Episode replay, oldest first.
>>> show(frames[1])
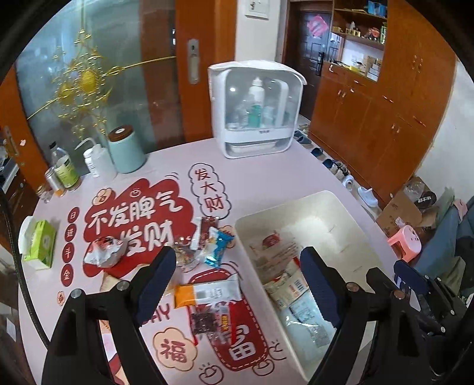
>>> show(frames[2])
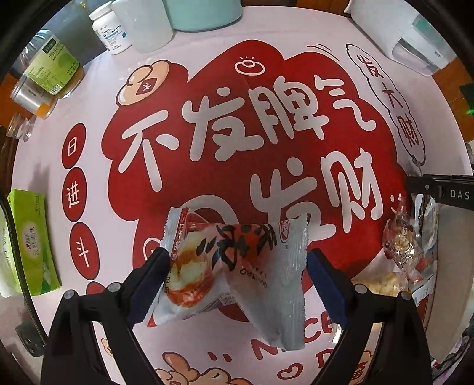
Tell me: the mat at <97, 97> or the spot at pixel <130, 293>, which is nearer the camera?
The spot at pixel <130, 293>.

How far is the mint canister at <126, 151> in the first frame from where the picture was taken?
Roughly 471 mm.

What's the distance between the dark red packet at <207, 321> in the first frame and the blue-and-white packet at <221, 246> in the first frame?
Roughly 153 mm.

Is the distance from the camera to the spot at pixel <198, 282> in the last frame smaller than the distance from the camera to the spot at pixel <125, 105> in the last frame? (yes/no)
Yes.

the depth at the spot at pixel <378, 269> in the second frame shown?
Roughly 138 mm.

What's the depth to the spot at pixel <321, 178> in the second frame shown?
Roughly 149 mm.

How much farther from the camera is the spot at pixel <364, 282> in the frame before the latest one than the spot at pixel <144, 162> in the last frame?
150 mm.

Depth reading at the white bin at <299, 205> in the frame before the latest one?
Roughly 370 mm.

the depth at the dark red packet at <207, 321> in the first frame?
Roughly 261 mm.

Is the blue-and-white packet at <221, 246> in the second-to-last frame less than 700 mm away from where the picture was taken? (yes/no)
Yes.

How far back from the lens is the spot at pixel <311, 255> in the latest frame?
Roughly 103 mm.

